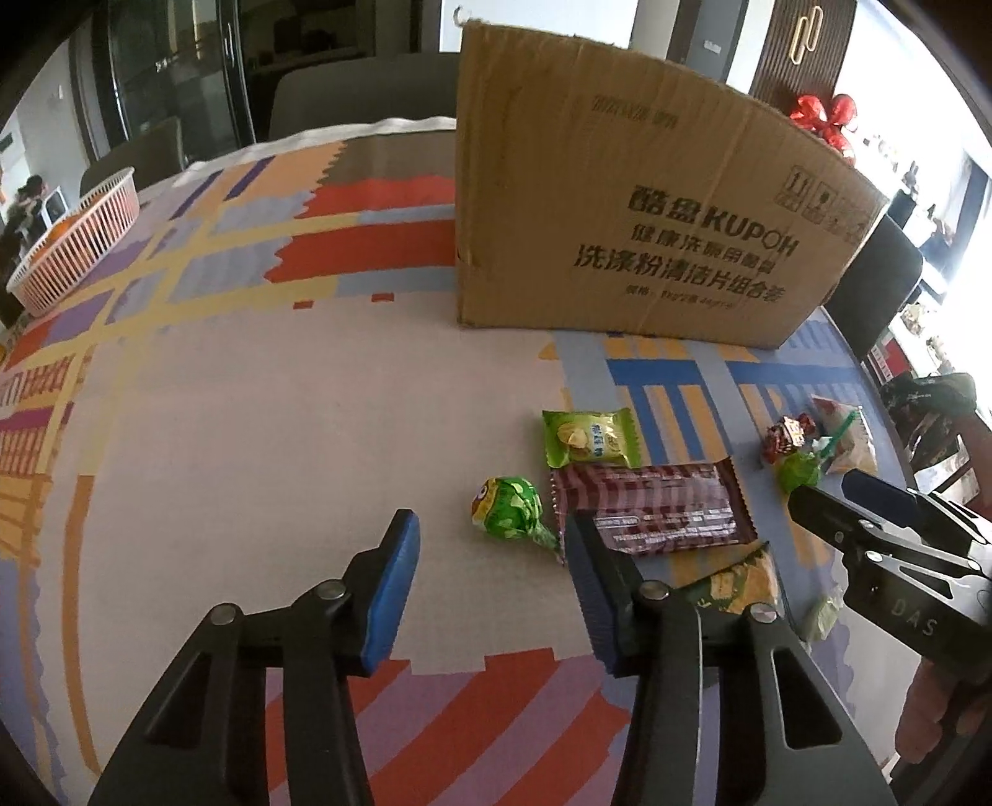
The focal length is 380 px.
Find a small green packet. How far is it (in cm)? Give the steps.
Location: (573, 434)
Edge pixels: (590, 411), (592, 461)
Size in the image = sqrt((592 - 590)^2 + (461 - 411)^2) = 50 px
Actual size: about 2.2 cm
Distance from the camera = focal length * actual size / size in the image = 380 * 2.2 / 50 = 16.7 cm
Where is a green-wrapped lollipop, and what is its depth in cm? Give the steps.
Location: (508, 504)
Edge pixels: (511, 539), (525, 479)
Size in the image = sqrt((525 - 511)^2 + (539 - 479)^2) = 62 px
Actual size: about 2.2 cm
Distance from the camera = focal length * actual size / size in the image = 380 * 2.2 / 62 = 13.5 cm
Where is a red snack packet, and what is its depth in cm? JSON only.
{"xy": [656, 508], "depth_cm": 14.3}
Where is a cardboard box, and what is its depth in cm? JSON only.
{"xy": [628, 194], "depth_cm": 12.4}
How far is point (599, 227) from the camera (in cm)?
13.9
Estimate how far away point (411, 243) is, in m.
0.237
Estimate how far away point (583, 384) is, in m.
0.185
